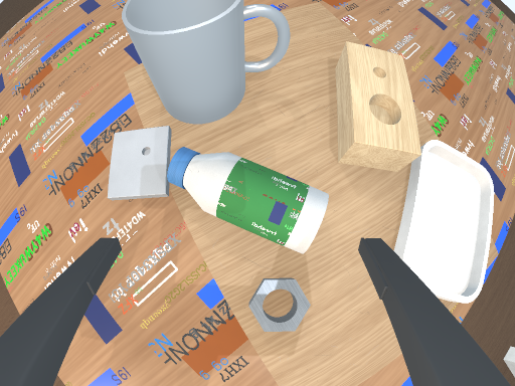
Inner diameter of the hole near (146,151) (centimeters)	0.8
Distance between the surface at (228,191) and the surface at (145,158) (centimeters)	9.5
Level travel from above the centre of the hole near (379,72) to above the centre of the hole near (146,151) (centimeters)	21.7
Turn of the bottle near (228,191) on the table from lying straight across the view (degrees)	23
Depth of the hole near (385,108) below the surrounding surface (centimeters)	1.8
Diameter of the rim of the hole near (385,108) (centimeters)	3.1
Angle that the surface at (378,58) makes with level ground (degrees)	0
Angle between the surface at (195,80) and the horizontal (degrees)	90
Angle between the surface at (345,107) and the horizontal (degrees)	90
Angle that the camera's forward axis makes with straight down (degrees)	15
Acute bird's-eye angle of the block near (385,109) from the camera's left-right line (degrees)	84
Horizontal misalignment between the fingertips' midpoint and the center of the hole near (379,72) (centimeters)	19.4
